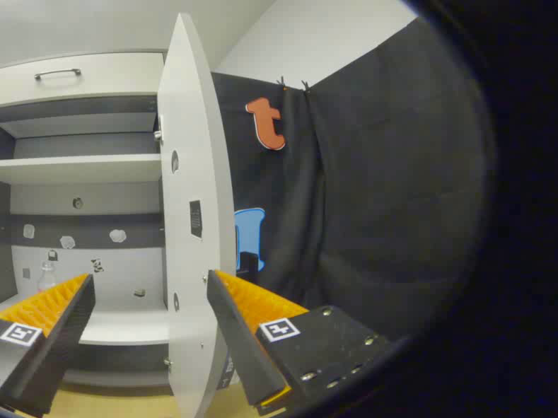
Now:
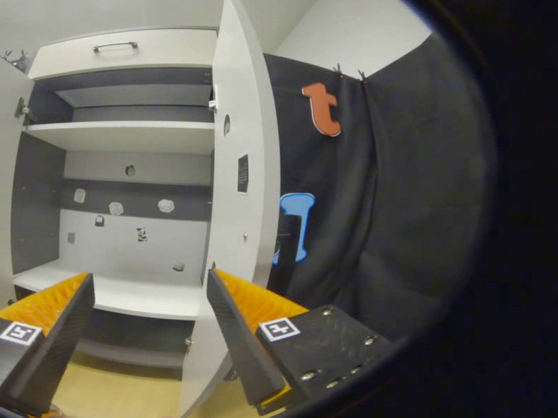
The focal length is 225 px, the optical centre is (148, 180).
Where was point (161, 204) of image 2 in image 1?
[113, 234]
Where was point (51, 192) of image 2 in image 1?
[0, 229]
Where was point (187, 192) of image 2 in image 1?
[138, 221]
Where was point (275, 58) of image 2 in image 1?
[219, 76]
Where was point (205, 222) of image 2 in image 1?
[159, 248]
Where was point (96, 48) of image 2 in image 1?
[38, 76]
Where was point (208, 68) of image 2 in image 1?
[153, 95]
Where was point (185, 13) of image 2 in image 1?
[129, 33]
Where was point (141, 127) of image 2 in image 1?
[85, 162]
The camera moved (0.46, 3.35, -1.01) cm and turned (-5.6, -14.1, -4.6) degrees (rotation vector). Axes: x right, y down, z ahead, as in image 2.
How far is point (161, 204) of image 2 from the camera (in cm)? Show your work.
In image 1: (113, 234)
Lens distortion: too large to triangulate
Depth ≈ 71.3 cm
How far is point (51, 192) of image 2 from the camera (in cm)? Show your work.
In image 1: (0, 229)
Lens distortion: too large to triangulate
Depth ≈ 67.2 cm
